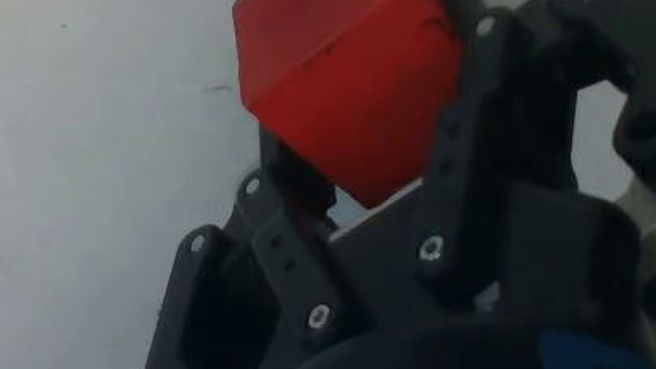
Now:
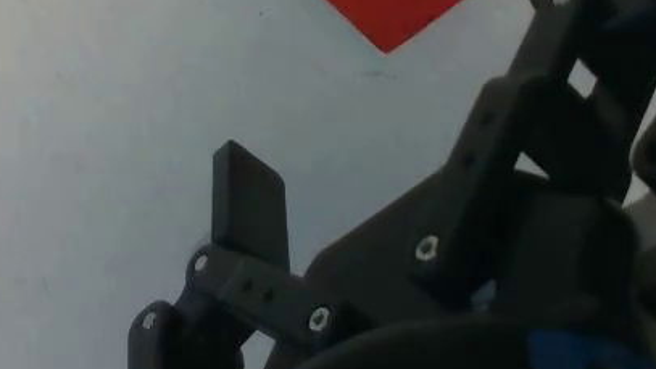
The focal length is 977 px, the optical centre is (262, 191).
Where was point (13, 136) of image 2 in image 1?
out of view
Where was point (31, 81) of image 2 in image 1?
out of view
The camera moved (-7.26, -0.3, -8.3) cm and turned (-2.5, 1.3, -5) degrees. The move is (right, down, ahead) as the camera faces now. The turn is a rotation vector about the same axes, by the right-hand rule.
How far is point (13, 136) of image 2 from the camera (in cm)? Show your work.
In image 1: out of view, so can't triangulate
Depth: about 48.4 cm
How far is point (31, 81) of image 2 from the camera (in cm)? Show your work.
In image 1: out of view, so can't triangulate
Depth: about 46.3 cm
